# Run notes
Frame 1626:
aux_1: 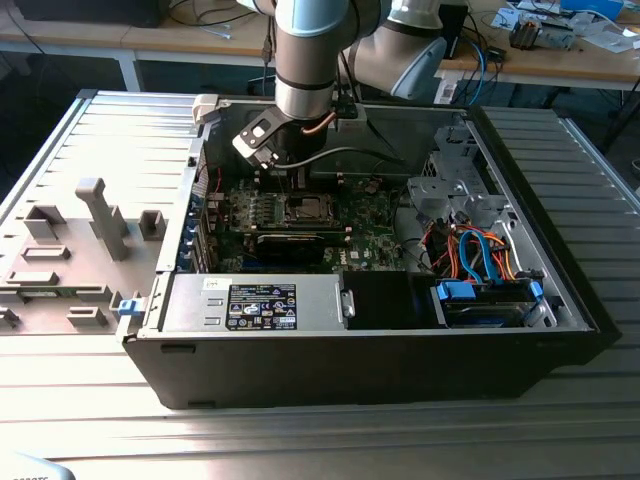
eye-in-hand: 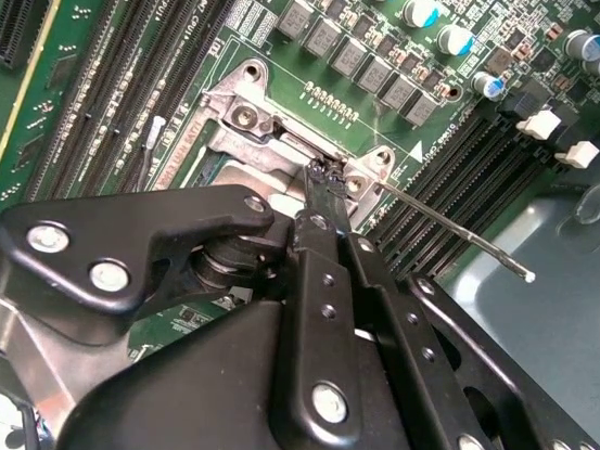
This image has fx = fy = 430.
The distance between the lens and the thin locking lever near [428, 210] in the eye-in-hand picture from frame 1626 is 13.0 centimeters.
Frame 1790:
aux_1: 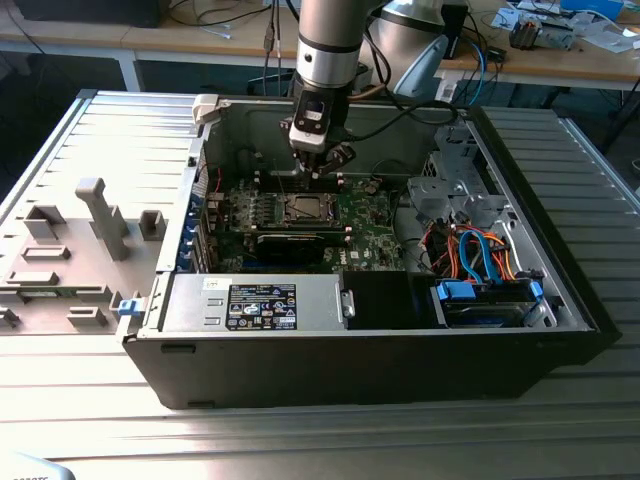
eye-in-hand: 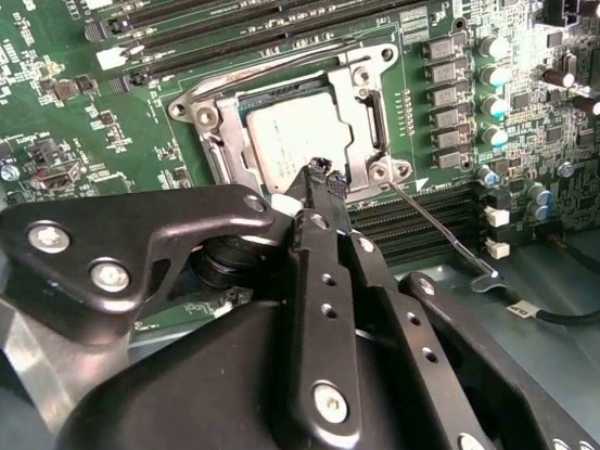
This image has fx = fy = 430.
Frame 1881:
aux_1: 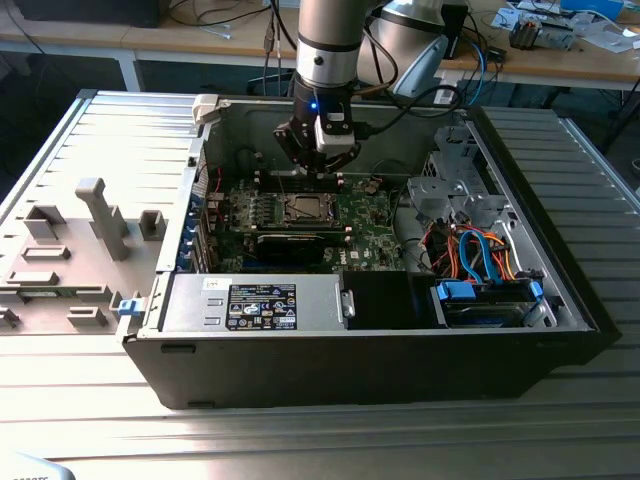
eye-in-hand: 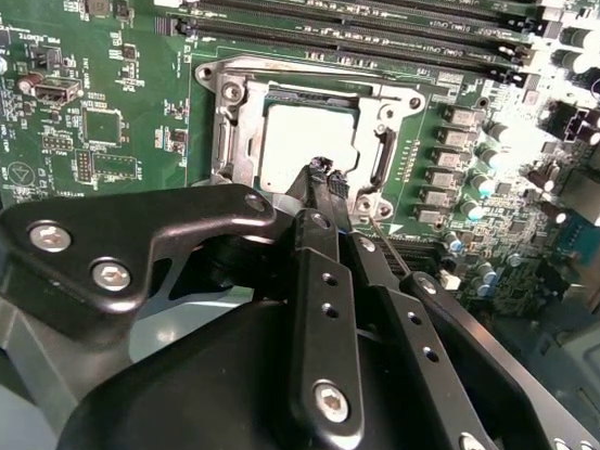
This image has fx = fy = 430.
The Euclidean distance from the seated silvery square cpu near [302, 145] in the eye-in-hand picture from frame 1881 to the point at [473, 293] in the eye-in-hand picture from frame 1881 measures 14.1 centimeters.
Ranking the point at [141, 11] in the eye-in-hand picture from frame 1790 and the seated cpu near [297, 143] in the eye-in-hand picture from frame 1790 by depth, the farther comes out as the seated cpu near [297, 143] in the eye-in-hand picture from frame 1790.
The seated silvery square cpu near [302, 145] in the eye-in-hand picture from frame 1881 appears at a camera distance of 19.4 centimeters.
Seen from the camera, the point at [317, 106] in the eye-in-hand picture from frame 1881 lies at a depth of 18.8 centimeters.
